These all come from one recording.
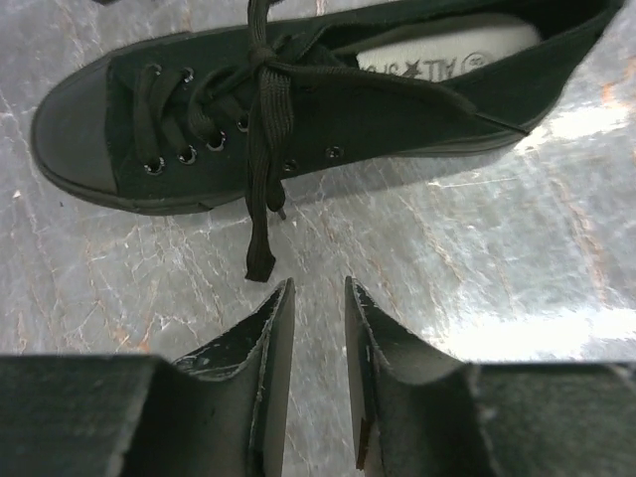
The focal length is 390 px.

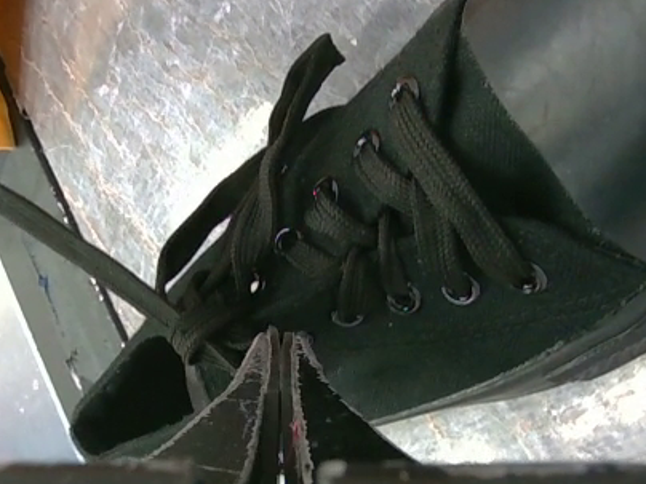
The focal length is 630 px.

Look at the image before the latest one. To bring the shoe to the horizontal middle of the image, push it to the right.
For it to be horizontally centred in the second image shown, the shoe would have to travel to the left.
